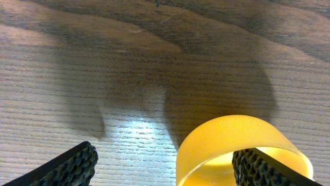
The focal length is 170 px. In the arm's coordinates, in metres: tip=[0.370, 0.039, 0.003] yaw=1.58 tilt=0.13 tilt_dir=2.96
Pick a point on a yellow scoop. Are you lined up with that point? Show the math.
Yellow scoop: at (226, 139)
Spot straight below the gripper: (164, 138)
Gap right in the picture ≈ 0.026 m
Gap up in the picture ≈ 0.019 m
Picture right, in the arm's axes = (cos(yaw), sin(yaw)) = (cos(1.58), sin(1.58)) = (-0.009, 1.000)
Picture up, in the arm's axes = (-sin(yaw), cos(yaw)) = (-1.000, -0.009)
Move = gap right × picture right + gap up × picture up = 0.026 × (-0.009, 1.000) + 0.019 × (-1.000, -0.009) = (-0.019, 0.026) m
Goal = tip + move = (0.370, 0.039) + (-0.019, 0.026) = (0.351, 0.065) m
Length of the move = √((-0.019)² + 0.026²) = 0.032 m
Lined up (within 0.02 m)? 0.032 ≥ 0.02, so no
